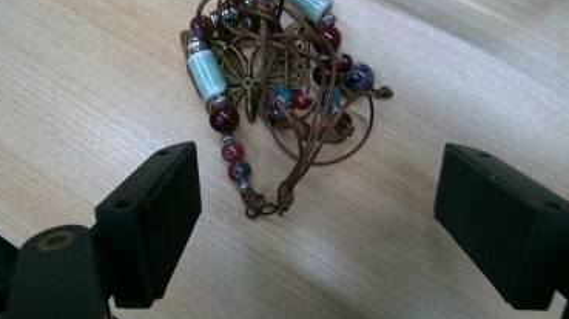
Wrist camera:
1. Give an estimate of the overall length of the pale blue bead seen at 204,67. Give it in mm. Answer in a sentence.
At full length, the pale blue bead seen at 204,67 measures close to 15 mm.
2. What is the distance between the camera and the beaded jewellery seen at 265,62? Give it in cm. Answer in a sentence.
Measured from the camera, the beaded jewellery seen at 265,62 is 11.3 cm away.
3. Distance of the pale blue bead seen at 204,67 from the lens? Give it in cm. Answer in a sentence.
The pale blue bead seen at 204,67 lies at roughly 10.9 cm from the camera.
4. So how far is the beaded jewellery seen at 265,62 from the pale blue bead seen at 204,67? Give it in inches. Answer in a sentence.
The Euclidean distance from the beaded jewellery seen at 265,62 to the pale blue bead seen at 204,67 measures 0.8 in.
